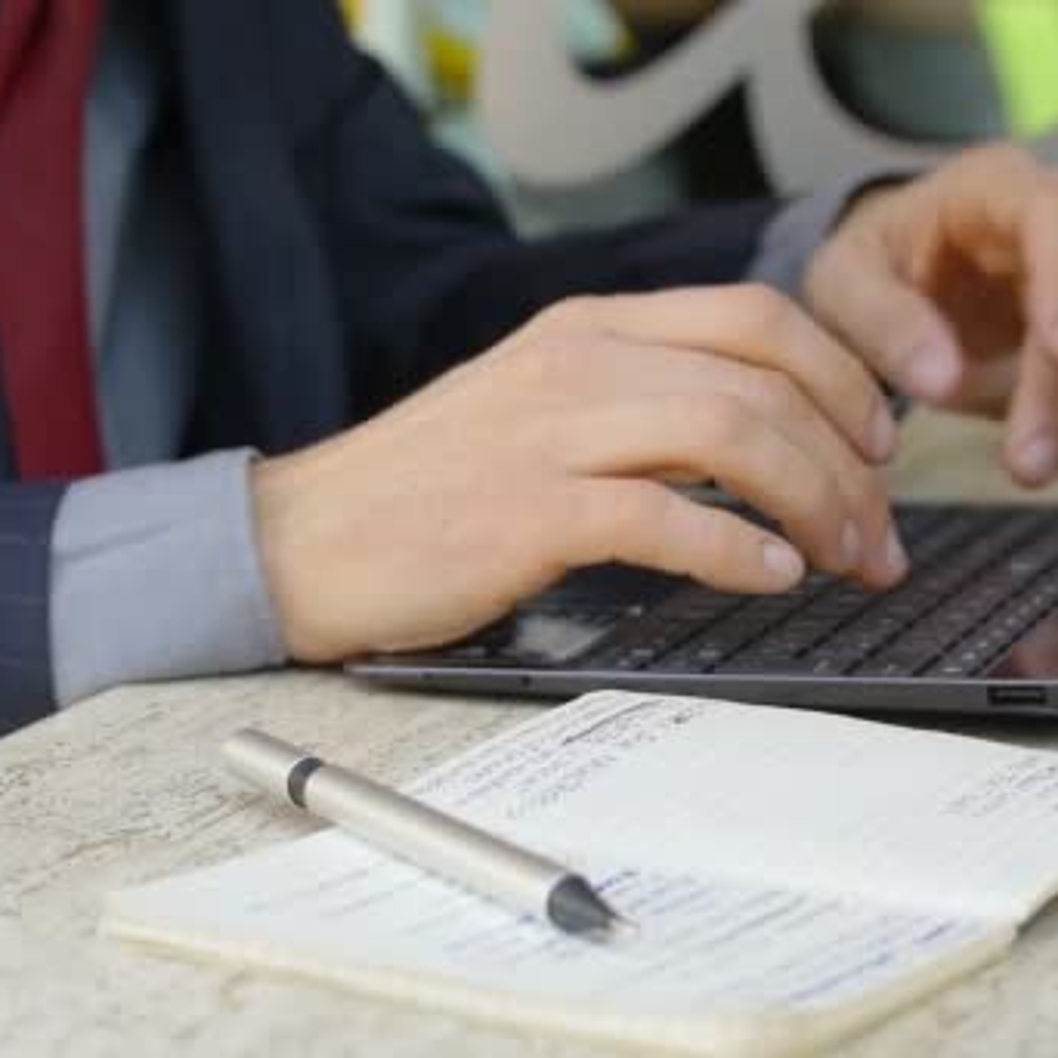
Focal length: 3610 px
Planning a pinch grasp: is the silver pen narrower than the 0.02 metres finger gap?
Yes
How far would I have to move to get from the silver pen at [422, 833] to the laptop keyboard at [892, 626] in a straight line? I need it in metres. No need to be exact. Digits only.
0.17
